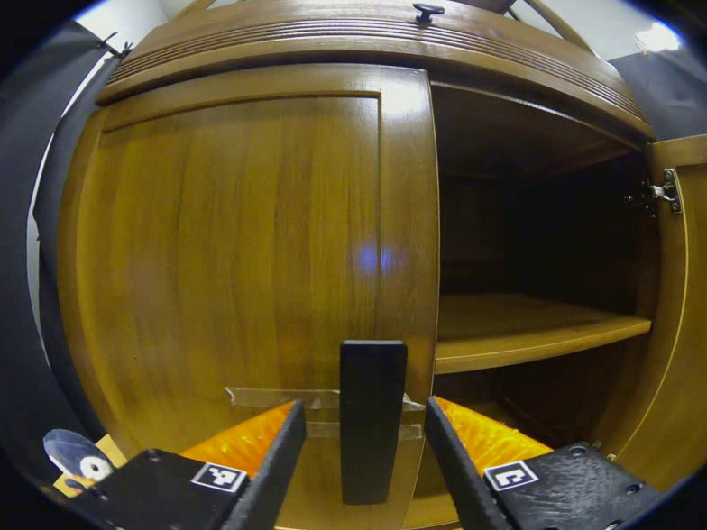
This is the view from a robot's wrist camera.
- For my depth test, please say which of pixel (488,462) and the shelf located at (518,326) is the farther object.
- the shelf located at (518,326)
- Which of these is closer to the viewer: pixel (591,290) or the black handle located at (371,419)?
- the black handle located at (371,419)
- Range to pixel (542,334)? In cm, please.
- around 18.7cm
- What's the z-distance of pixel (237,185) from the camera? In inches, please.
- around 5.7in
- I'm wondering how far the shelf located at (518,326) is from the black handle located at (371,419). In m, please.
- around 0.171m
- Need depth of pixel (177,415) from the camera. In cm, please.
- around 14.4cm
